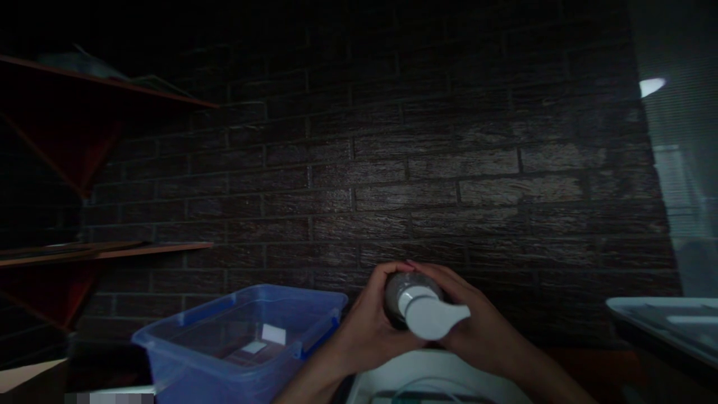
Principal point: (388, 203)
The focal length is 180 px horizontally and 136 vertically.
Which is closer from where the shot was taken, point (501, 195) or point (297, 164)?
point (501, 195)

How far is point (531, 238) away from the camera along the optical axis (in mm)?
472

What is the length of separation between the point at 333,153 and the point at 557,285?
0.796 m

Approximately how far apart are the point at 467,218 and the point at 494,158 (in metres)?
0.234

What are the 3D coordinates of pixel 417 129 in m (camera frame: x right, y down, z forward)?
(0.086, -0.295, 0.535)

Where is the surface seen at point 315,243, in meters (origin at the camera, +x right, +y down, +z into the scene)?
(-0.230, 0.169, 0.560)

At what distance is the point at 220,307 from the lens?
18.13 inches

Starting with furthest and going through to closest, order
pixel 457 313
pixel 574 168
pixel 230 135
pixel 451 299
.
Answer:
pixel 230 135
pixel 574 168
pixel 451 299
pixel 457 313

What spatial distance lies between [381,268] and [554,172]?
0.554m

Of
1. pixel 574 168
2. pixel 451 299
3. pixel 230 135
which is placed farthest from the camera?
pixel 230 135

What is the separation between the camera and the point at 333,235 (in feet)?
1.814

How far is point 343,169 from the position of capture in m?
0.561

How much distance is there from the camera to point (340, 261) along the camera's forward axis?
0.545 m

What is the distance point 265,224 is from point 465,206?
637mm

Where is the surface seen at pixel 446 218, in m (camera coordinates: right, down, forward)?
(0.166, 0.056, 0.507)

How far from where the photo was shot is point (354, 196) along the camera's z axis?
21.70 inches

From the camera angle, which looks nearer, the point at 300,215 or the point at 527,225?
the point at 527,225

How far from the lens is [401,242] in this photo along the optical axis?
1.701 ft

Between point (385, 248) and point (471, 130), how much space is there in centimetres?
51.7

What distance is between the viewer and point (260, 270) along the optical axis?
58.2cm

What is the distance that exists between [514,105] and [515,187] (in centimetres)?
30.3

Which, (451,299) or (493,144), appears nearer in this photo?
(451,299)

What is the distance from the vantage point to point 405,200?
527mm
